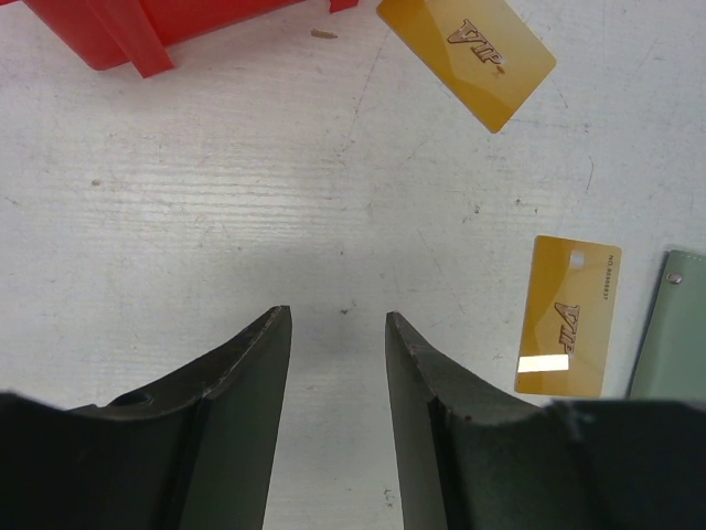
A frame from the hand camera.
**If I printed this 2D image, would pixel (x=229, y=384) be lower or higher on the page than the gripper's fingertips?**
lower

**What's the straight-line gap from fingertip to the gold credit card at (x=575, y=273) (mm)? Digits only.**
153

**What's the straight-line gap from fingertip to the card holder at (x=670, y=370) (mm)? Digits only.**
204

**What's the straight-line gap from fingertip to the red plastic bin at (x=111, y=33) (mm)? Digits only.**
124

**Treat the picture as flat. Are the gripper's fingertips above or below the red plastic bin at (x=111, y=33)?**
below

